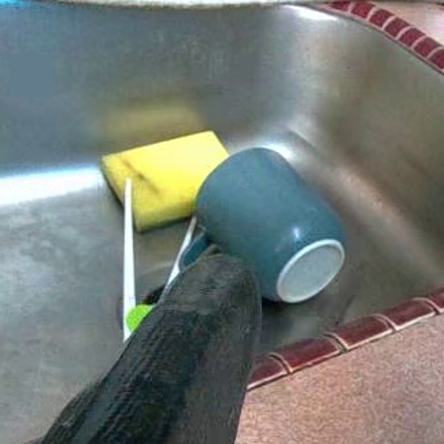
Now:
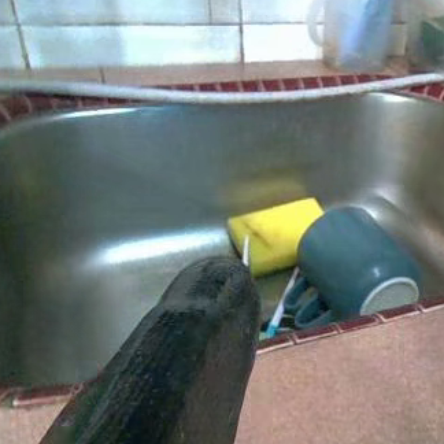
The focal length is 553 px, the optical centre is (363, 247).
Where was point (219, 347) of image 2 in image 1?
on the gripper
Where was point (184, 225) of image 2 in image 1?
[42, 162]
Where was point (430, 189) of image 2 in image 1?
[351, 127]
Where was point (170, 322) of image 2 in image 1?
on the gripper
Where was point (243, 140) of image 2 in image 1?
[119, 55]
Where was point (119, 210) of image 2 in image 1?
out of view
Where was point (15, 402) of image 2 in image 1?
out of view
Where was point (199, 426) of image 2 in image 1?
on the gripper
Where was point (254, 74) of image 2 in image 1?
out of view
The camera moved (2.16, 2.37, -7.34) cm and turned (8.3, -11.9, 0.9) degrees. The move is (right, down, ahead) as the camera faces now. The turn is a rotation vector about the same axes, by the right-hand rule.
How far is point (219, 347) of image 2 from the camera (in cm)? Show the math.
Same point in image 1: it moves with the camera, so can't triangulate
Estimated depth ≈ 7.9 cm
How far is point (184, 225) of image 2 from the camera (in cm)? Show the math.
Same point in image 1: (42, 162)
Lens distortion: small
Without the rotation = (42, 162) rotated by (-8.3, 11.9, -0.9) degrees = (183, 251)
Shift in y = 251 − 225 = 26 px
Pixels from centre = 251 − 247 = 4 px
Depth = (focal length × move down − pixels from centre × move ahead) ÷ shift = (553 × 2.37 − 4 × (-7.34)) ÷ 26 = (1310.61 − (-29.36)) ÷ 26 = 1339.97 ÷ 26 = 51.5 cm
